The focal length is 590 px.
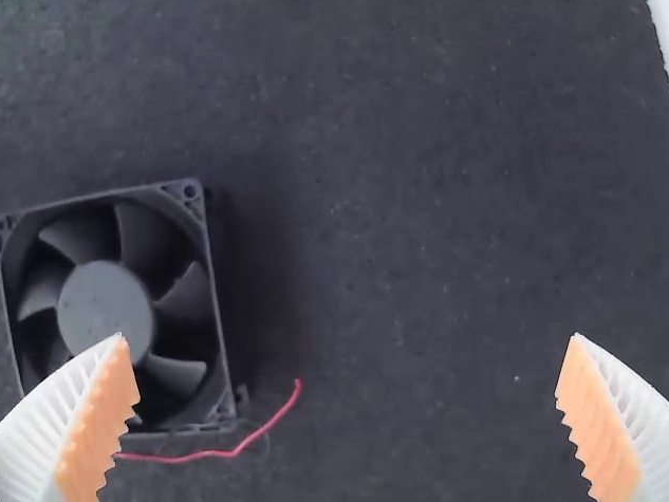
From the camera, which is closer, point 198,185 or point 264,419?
point 198,185

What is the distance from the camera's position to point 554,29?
22.4 centimetres

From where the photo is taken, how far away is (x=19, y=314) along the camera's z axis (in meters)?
0.20

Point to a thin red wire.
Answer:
[261,431]

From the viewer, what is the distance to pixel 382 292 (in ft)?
0.74

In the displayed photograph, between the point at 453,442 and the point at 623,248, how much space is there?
0.11m

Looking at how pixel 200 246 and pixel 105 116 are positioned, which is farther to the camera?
pixel 105 116

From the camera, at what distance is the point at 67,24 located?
0.22m

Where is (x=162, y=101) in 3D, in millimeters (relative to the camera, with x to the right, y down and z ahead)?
(-71, -62, 224)

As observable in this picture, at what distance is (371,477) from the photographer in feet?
0.75

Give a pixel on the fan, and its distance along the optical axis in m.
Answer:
(111, 304), 0.198 m

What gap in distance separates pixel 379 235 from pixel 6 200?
0.17 m

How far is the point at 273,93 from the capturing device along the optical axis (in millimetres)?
225

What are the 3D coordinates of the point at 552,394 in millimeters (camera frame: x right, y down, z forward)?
(93, 61, 228)

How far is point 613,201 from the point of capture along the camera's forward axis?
22.6 cm

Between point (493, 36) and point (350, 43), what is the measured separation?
0.06 meters

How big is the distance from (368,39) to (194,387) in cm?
15.2

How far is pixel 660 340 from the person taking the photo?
0.23 meters
